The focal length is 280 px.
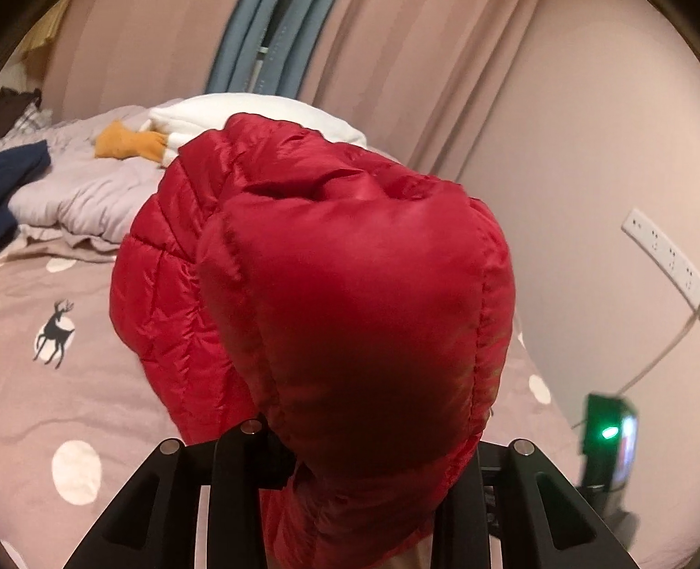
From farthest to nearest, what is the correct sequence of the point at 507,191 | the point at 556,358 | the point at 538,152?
the point at 507,191 → the point at 538,152 → the point at 556,358

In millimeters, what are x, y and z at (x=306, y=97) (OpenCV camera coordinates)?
(-174, -767, 950)

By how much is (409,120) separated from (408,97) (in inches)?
4.45

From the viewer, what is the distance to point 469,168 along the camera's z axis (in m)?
1.298

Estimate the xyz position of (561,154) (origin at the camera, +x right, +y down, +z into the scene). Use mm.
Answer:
(821, -527, 779)

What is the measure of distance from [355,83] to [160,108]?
83.5 cm

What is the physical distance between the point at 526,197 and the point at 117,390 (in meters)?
1.325

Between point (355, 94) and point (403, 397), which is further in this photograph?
point (355, 94)

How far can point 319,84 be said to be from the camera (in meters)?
0.934

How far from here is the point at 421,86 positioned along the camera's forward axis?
1002mm

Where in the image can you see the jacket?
[334, 281]

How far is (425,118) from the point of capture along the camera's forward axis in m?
1.108

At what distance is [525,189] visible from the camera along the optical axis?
3.169 feet

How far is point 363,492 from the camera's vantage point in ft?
0.169

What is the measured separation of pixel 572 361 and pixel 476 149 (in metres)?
1.111

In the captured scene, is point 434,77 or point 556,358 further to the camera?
point 434,77

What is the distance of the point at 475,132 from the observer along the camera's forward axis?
1.164 metres

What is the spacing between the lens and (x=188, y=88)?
2.641ft
